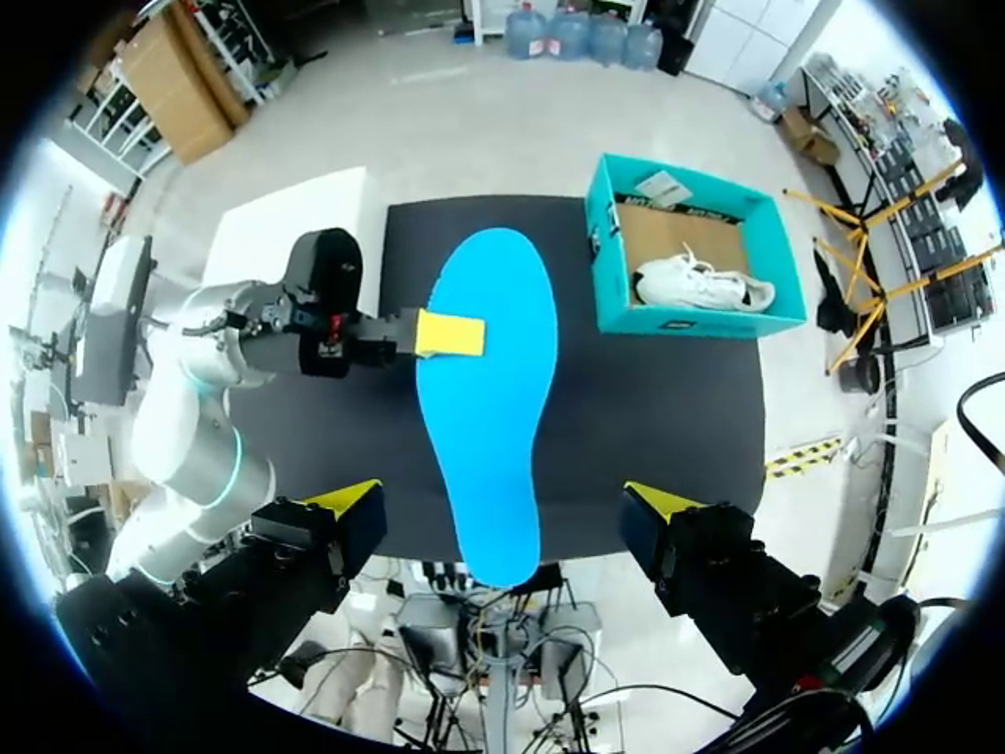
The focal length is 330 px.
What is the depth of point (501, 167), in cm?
148.0
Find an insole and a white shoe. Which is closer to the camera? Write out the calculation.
Insole: at (482, 401), depth ≈ 20.8 cm
White shoe: at (679, 281), depth ≈ 51.5 cm
Depths: 20.8 < 51.5
Closer: insole
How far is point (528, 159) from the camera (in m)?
1.483
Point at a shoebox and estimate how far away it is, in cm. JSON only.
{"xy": [650, 208], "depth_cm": 60.2}
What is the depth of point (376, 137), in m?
1.538
